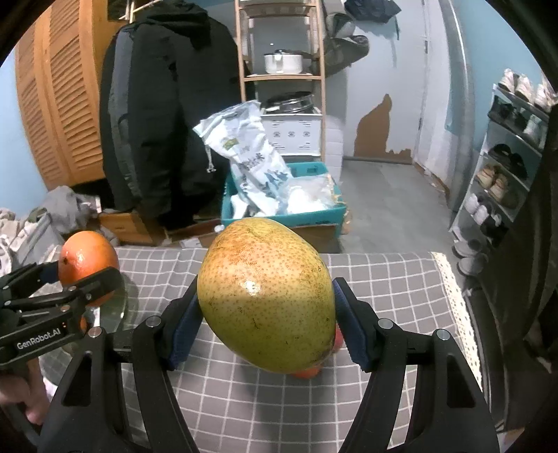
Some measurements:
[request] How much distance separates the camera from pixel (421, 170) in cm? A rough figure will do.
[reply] 144 centimeters
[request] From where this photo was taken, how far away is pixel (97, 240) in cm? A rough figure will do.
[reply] 13 centimeters
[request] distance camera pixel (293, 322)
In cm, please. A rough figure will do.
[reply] 7 centimeters
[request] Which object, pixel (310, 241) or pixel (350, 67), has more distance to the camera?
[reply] pixel (350, 67)
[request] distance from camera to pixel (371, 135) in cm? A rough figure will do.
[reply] 145 centimeters
